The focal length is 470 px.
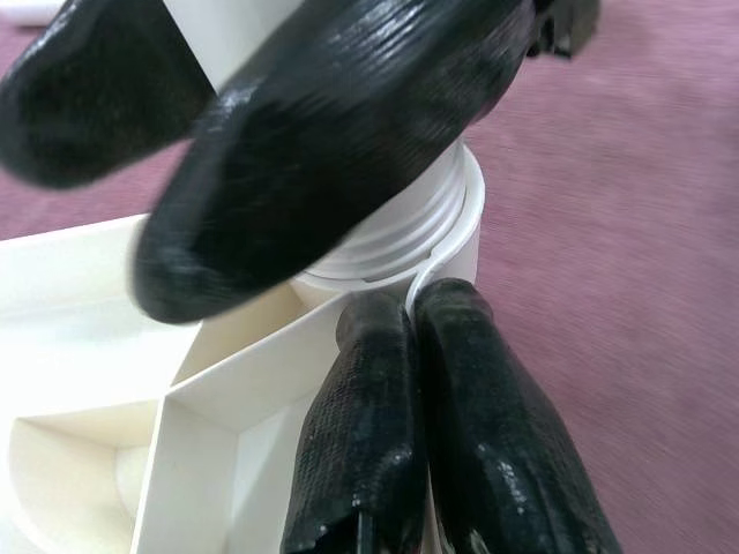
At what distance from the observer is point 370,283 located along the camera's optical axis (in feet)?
0.33

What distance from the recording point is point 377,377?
0.06m

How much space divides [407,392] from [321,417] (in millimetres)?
12

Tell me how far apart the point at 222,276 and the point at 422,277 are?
47 mm

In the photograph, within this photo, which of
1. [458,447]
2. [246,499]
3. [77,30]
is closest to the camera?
[458,447]

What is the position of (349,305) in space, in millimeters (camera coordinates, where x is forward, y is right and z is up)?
(99, -5, -6)

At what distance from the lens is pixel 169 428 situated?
0.12m

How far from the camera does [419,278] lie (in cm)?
9.7

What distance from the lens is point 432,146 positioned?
0.209 ft

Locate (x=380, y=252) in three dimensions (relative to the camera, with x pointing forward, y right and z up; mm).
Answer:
(97, 2, 5)

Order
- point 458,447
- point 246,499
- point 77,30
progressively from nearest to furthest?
point 458,447 → point 77,30 → point 246,499

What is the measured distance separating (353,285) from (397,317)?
0.80 inches

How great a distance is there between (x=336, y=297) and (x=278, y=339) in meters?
0.02

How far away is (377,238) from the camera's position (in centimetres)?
9.5

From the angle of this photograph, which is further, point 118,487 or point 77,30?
point 118,487

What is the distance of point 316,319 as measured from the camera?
10.7cm

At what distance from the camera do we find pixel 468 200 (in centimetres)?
11.1

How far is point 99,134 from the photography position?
9.5 centimetres

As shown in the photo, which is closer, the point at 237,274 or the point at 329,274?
the point at 237,274

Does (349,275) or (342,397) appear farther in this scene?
(349,275)

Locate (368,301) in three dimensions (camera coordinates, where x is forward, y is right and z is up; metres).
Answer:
(0.094, -0.001, -0.005)

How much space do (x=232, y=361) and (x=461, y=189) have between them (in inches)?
2.69
